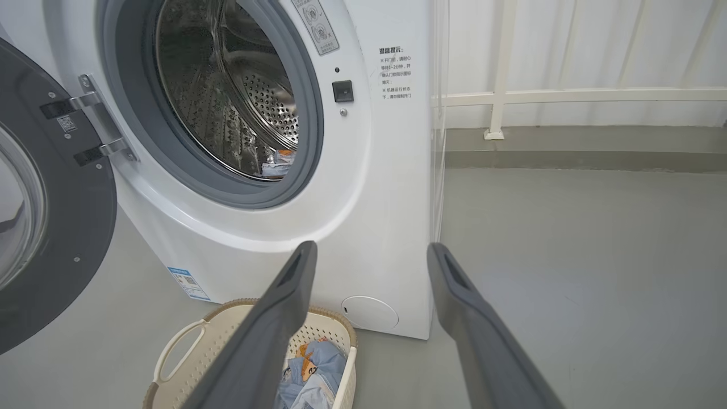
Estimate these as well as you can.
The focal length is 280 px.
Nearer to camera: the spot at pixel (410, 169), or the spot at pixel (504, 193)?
The spot at pixel (410, 169).
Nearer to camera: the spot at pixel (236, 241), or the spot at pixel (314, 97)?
The spot at pixel (314, 97).
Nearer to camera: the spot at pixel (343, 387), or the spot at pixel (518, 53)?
The spot at pixel (343, 387).
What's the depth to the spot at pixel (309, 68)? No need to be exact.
0.29 m.
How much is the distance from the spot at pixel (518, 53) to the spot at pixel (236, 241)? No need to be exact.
0.99 m.
